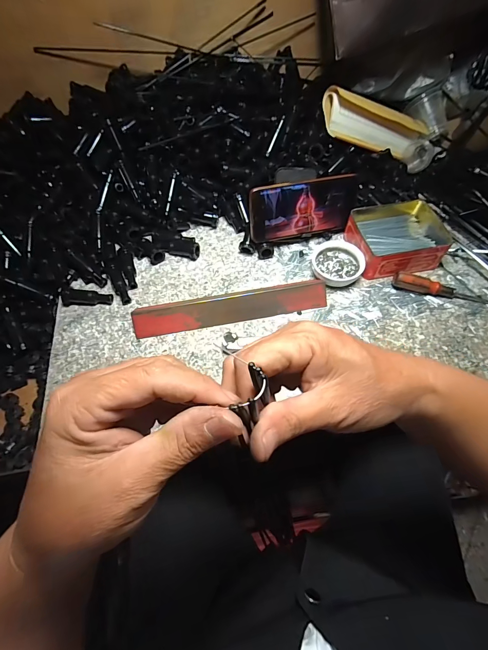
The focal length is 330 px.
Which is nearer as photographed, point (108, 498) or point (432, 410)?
point (108, 498)

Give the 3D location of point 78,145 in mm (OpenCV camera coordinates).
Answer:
(-276, -300, 547)

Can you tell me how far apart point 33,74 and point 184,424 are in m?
0.701

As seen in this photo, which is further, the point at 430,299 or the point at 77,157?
the point at 77,157

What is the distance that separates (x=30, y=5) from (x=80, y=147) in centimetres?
19.5

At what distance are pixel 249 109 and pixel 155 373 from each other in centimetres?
54.9

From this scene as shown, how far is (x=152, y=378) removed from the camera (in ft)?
0.459

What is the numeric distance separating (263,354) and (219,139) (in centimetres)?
44.8

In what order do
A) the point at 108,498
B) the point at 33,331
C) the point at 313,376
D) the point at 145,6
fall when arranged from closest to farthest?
the point at 108,498
the point at 313,376
the point at 33,331
the point at 145,6

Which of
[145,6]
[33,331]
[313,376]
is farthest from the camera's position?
[145,6]

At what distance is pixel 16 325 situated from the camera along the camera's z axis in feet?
1.430

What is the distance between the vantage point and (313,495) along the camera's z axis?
481 millimetres

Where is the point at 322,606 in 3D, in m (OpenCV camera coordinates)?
(0.061, 0.218, 0.254)

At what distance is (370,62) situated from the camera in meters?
0.531

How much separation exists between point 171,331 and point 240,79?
1.370 feet

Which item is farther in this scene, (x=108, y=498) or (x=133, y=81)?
(x=133, y=81)

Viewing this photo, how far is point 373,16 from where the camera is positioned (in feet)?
1.550

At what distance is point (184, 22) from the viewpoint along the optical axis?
0.525 metres

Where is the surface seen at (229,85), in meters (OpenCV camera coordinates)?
(-0.022, -0.375, 0.512)

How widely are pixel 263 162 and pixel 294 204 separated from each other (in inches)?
4.12

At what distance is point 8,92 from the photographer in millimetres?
568

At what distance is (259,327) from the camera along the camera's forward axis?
0.440m

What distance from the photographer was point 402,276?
0.453m
